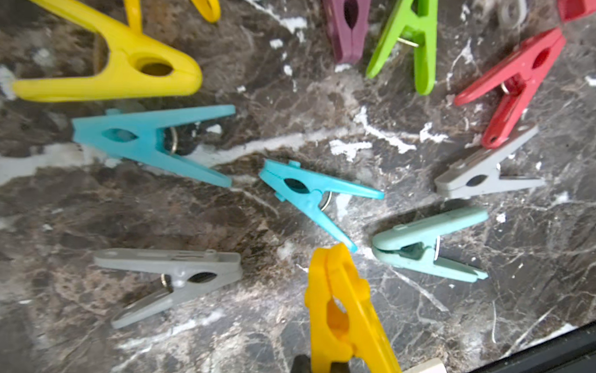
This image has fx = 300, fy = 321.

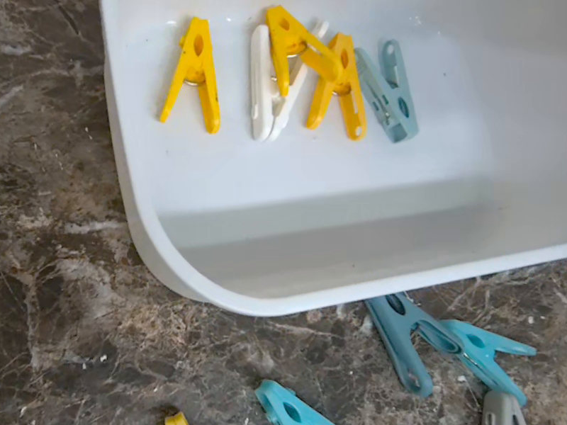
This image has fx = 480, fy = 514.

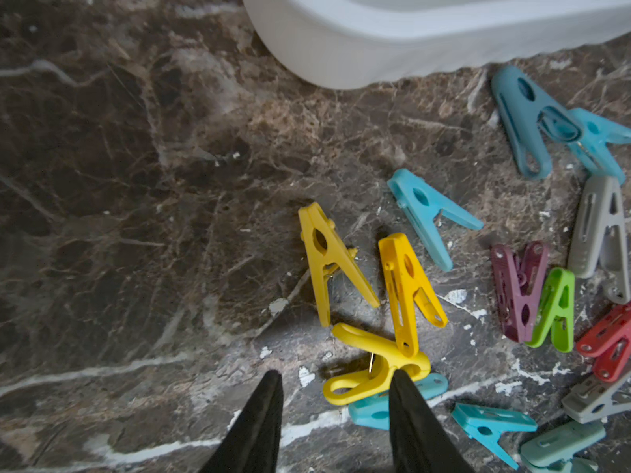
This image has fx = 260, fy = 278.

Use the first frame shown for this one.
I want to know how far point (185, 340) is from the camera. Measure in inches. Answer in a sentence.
I'd estimate 5.5 inches.
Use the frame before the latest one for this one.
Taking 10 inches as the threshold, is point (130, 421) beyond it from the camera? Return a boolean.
false
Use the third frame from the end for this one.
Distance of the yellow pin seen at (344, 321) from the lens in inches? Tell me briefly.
Close to 3.2 inches.
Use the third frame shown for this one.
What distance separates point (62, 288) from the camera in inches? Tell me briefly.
Somewhere near 4.7 inches.
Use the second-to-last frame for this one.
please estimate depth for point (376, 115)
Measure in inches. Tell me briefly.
Somewhere near 11.9 inches.
